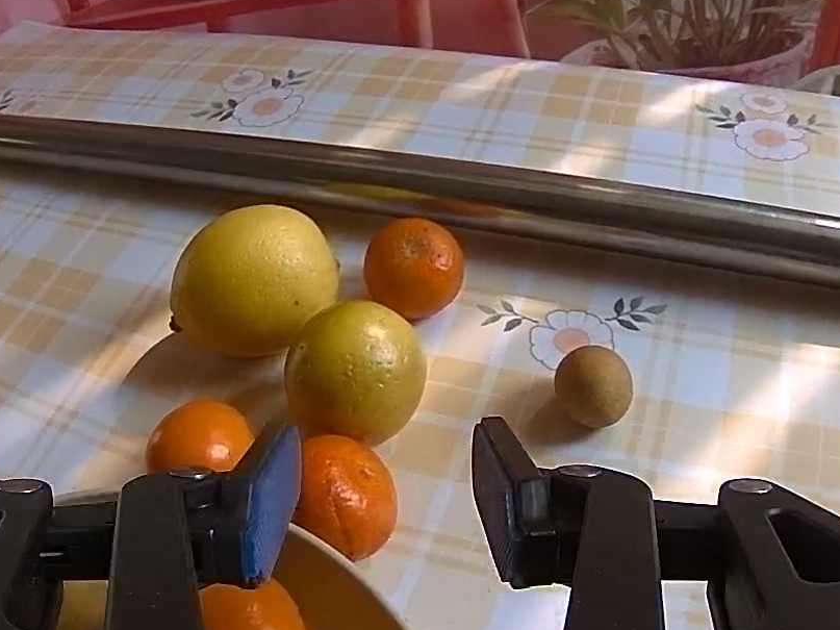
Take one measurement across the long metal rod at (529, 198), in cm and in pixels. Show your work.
True size ≈ 2.7 cm
Edge pixels: (523, 236), (534, 169)
Apparent size = sqrt((534 - 523)^2 + (236 - 169)^2) = 68 px
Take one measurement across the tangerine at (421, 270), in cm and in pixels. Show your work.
True size ≈ 3.7 cm
Edge pixels: (371, 242), (459, 292)
Apparent size = sqrt((459 - 371)^2 + (292 - 242)^2) = 101 px
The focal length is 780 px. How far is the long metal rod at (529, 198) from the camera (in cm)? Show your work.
Depth = focal length * true size / apparent size = 780 * 2.7 / 68 = 31.0 cm
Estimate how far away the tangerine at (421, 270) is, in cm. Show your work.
Depth = focal length * true size / apparent size = 780 * 3.7 / 101 = 28.6 cm
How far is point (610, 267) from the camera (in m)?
0.300
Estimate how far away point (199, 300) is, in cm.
26.5
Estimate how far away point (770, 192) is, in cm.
31.7
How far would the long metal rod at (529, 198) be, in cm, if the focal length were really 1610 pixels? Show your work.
Depth = focal length * true size / apparent size = 1610 * 2.7 / 68 = 63.9 cm
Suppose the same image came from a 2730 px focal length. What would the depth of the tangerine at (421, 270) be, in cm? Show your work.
Depth = focal length * true size / apparent size = 2730 * 3.7 / 101 = 100.0 cm
